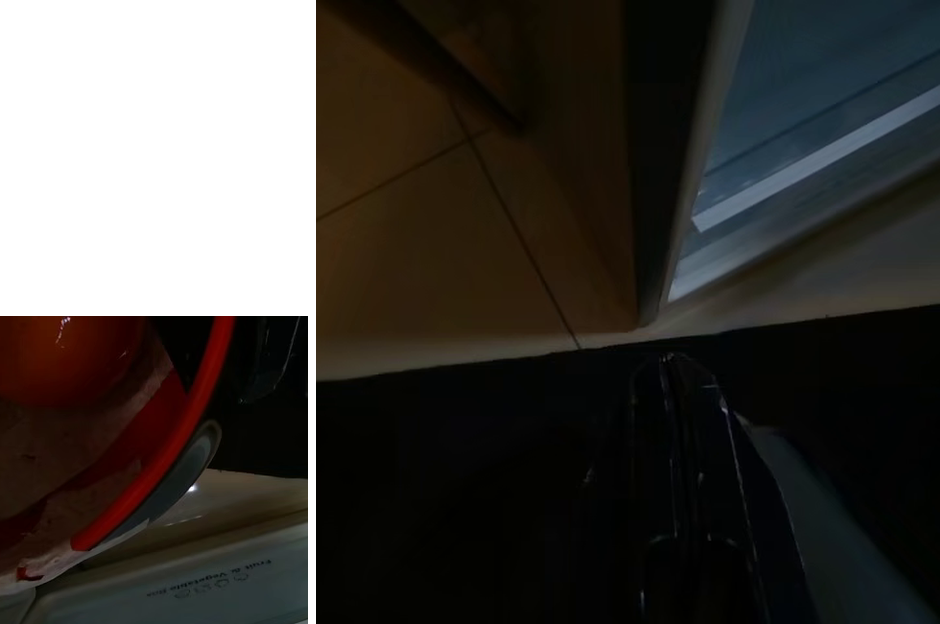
The distance of the red bowl at <203, 397> from the point at <260, 348> is about 2 cm.
The depth of the point at <71, 440> is 13 cm.
The estimated depth of the red bowl at <203, 397> from the camera is 6 cm.
The camera sees the point at <99, 606> at a depth of 54 cm.
Of the pair the point at <245, 518> and the point at <10, 423>, the one farther out is the point at <245, 518>.
The range from the camera to the point at <260, 348> is 7 cm.
Looking at the point at <141, 387> and the point at <216, 351>, the one further back is the point at <141, 387>.
